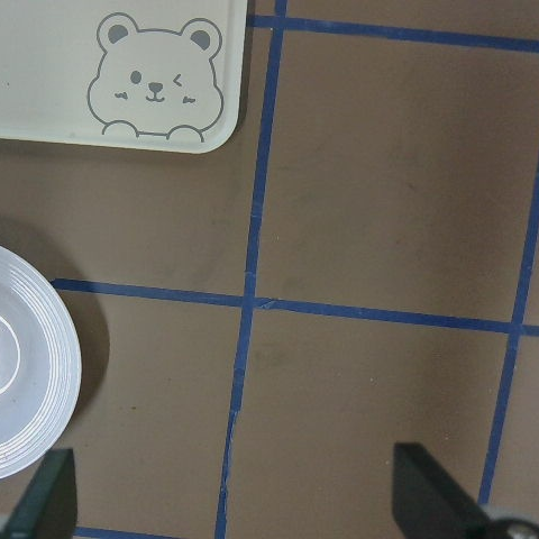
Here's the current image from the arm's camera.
**Side of the bear with respect to the end effector: left or right? Answer in a sentence.**
I'm going with left.

**For pointing straight at the bear, is the needed shift up or down in the camera frame? Tell me briefly.**
Up.

**The bear: still ahead of the fingertips after they advance 6 inches in the direction they face?**
Yes

